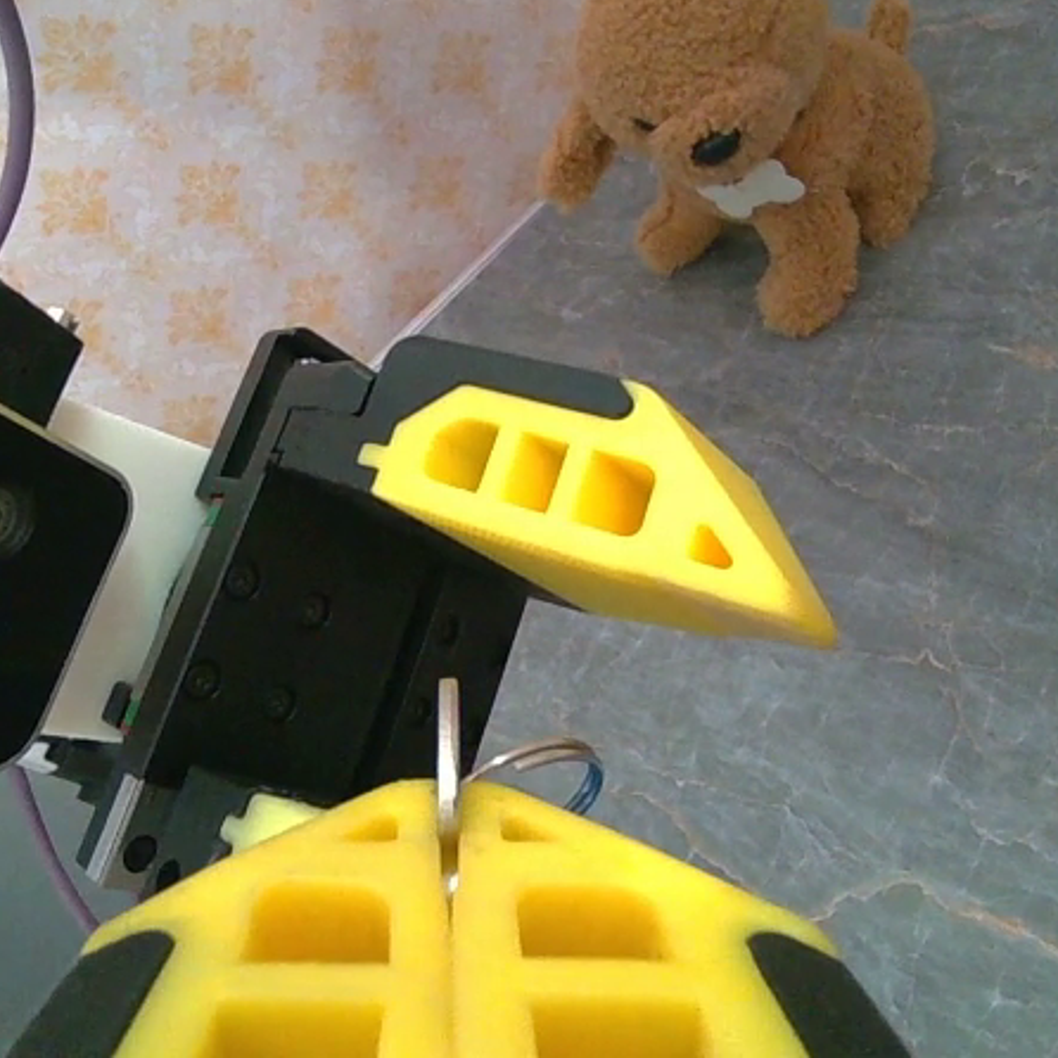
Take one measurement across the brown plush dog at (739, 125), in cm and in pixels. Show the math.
Real span ≈ 20.8 cm
Endpoints: (561, 124), (933, 128)
Span in pixels = sqrt((933 - 561)^2 + (128 - 124)^2) = 372 px
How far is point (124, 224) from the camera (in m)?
0.668
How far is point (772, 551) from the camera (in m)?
0.113
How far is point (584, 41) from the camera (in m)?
0.447
